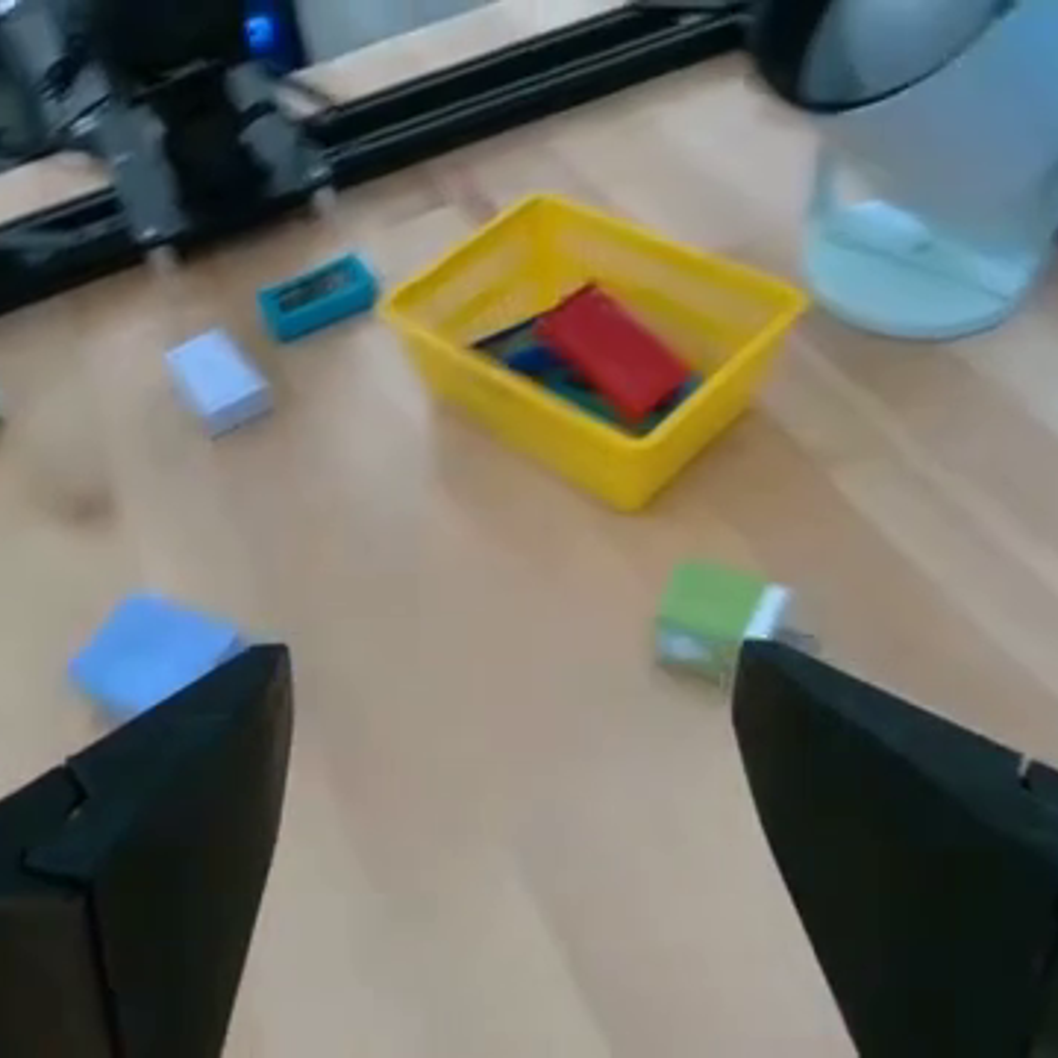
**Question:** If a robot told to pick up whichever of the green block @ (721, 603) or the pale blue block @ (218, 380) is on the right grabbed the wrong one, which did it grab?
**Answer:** the pale blue block

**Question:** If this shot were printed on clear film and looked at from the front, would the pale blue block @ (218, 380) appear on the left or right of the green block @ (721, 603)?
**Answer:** left

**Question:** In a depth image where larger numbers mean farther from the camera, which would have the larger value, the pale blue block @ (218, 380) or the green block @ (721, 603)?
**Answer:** the pale blue block

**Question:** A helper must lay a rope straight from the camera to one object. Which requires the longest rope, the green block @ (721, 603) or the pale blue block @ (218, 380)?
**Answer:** the pale blue block

